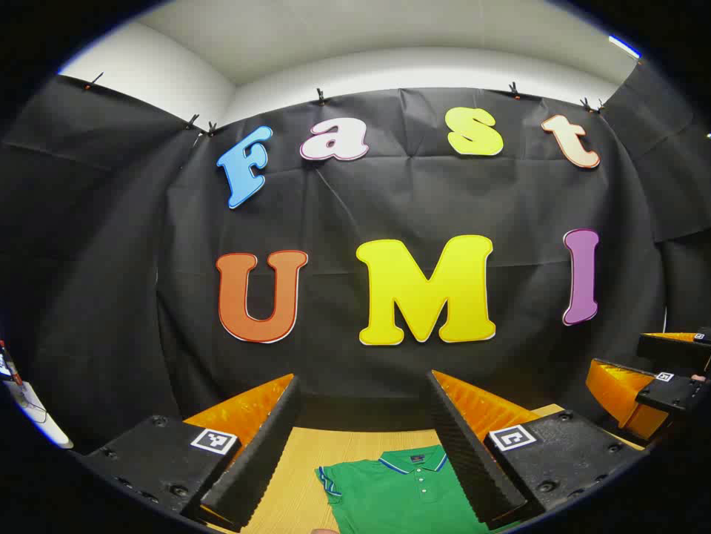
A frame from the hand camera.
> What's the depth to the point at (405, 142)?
65.3 centimetres.
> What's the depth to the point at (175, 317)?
64.3 centimetres.
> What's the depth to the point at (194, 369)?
61.1 centimetres.
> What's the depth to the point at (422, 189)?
61.4 centimetres.
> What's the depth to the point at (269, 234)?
67.9 centimetres.
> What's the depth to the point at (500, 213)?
56.5 centimetres.
